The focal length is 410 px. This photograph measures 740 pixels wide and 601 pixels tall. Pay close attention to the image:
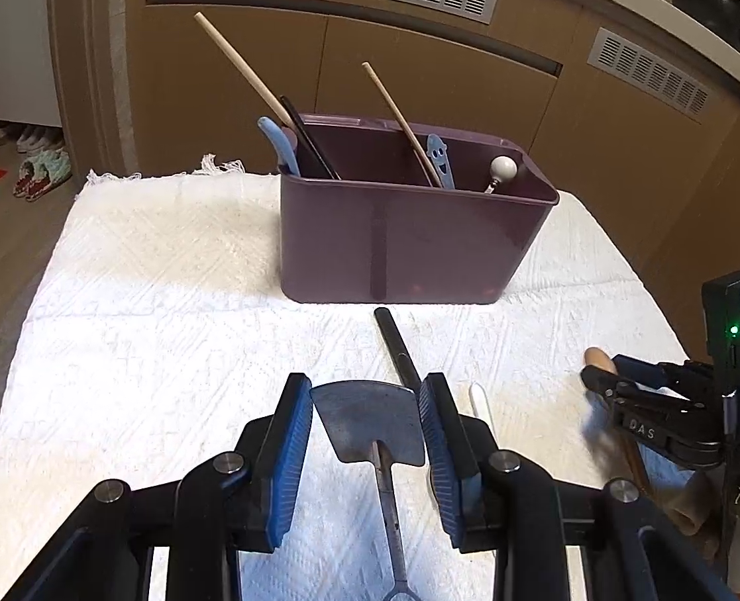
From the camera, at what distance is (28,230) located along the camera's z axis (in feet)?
3.02

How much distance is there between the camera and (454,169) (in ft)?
1.00

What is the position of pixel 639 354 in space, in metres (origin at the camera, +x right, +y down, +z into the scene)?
(0.253, 0.054, 0.321)

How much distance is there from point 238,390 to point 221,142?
814mm

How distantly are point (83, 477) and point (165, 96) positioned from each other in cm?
91.9

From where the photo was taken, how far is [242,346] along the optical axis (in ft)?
0.85

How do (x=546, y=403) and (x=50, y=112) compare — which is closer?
(x=546, y=403)

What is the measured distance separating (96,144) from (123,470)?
924 mm

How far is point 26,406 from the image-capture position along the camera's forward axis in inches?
7.50

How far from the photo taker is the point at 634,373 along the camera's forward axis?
28.1 cm

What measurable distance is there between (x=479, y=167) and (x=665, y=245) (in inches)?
30.99

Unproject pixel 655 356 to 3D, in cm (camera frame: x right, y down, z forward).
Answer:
(27.7, 5.8, 32.4)

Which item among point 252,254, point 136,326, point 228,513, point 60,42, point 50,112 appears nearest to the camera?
point 228,513

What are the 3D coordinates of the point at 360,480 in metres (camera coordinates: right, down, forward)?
(-0.005, 0.103, 0.217)

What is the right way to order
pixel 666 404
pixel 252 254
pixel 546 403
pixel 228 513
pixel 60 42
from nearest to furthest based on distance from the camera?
pixel 228 513 → pixel 666 404 → pixel 546 403 → pixel 252 254 → pixel 60 42

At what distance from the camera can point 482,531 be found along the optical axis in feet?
0.22

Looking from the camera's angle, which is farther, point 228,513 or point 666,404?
point 666,404

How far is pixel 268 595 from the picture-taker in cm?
16.3

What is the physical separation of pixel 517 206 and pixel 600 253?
0.23m

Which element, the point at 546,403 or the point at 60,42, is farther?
the point at 60,42

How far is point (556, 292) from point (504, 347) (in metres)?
0.10

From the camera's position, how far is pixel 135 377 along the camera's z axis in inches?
8.97

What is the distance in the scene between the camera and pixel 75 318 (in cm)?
24.3
